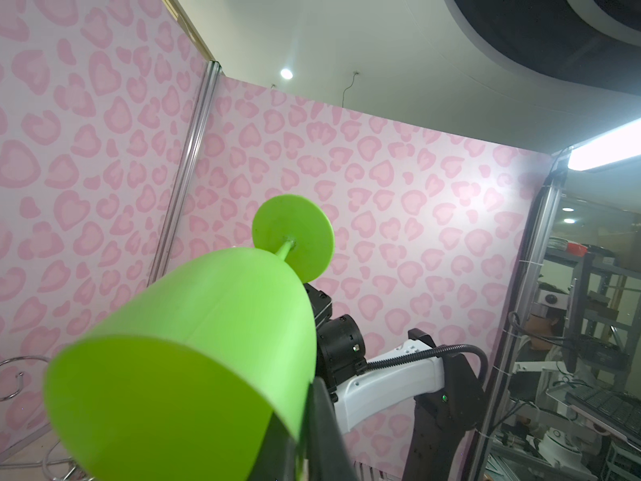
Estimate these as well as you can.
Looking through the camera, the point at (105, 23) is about 19.4 inches away.
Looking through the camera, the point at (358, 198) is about 32.5 inches away.
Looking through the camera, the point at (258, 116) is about 32.8 inches away.
